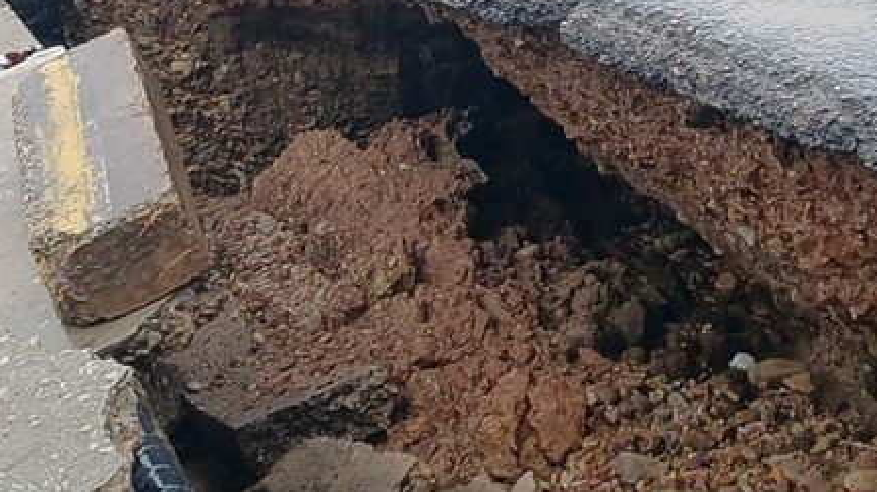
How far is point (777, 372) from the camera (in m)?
2.66
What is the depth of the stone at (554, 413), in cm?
257.4
